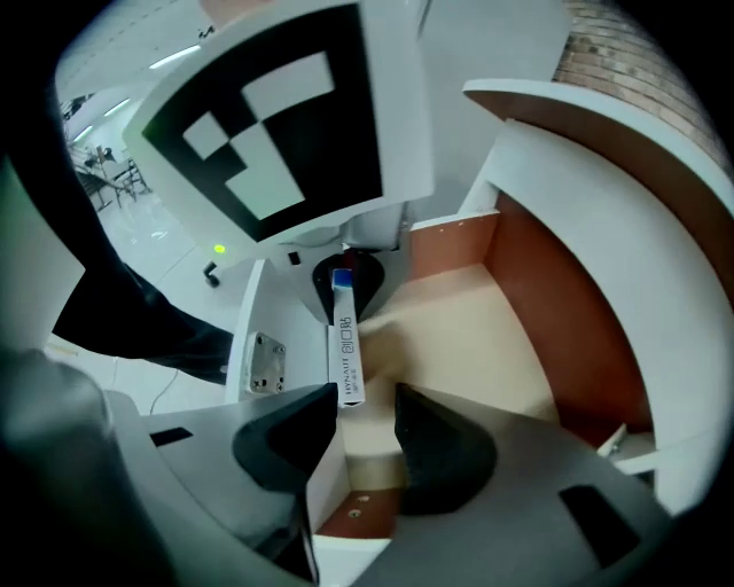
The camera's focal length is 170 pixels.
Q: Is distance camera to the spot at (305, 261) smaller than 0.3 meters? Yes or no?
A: Yes
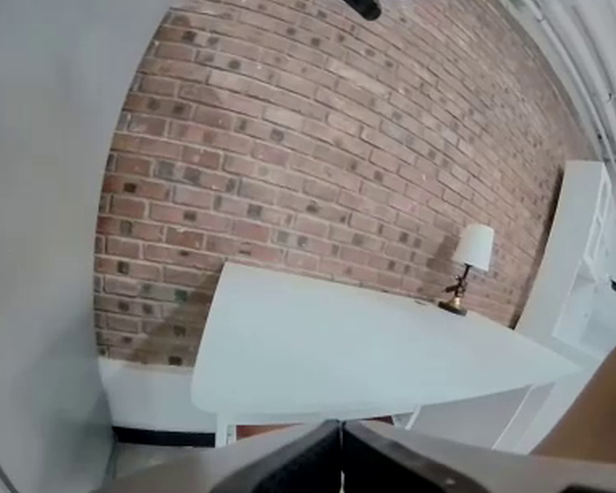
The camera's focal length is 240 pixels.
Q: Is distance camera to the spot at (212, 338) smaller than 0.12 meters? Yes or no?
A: No
